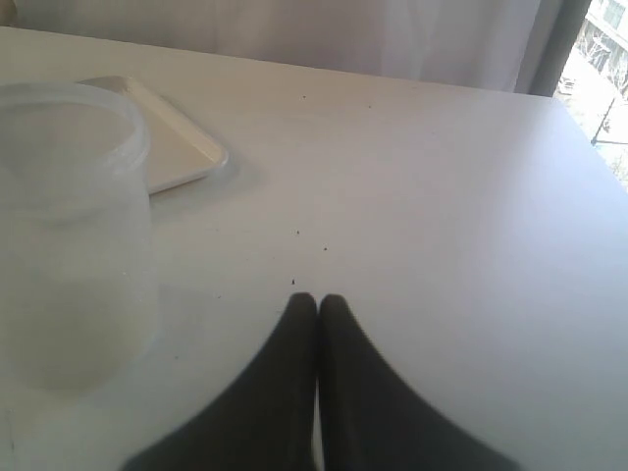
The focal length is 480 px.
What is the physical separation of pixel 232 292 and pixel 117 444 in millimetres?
101

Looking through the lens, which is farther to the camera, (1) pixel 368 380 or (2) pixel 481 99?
(2) pixel 481 99

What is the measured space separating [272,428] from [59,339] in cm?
17.6

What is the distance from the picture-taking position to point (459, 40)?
61.8 centimetres

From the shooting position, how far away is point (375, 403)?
7.3cm

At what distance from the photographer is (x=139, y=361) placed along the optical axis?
0.249m

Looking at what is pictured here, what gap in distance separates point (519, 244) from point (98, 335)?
28.8 cm

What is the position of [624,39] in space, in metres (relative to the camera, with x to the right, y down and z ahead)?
(1.032, -0.583, 1.612)

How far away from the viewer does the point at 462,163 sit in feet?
1.480

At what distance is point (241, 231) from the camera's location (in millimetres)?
341

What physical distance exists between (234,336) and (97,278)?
0.302 ft

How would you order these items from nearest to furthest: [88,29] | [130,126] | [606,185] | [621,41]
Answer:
[130,126], [606,185], [88,29], [621,41]

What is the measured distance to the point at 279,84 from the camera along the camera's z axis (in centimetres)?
56.0

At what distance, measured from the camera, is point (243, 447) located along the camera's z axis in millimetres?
61

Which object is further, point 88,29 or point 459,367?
point 88,29

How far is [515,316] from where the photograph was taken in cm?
30.1

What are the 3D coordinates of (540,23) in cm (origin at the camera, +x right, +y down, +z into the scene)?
(29.3, -24.9, 63.0)

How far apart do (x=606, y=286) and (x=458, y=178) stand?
5.67 inches

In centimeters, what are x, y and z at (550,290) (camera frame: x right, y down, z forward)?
(15.8, 5.0, 32.3)

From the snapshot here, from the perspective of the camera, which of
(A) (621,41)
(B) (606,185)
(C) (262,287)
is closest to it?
(C) (262,287)

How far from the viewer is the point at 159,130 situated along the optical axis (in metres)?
0.439

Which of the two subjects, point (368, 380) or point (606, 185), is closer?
point (368, 380)

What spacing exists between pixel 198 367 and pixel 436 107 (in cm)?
41.2
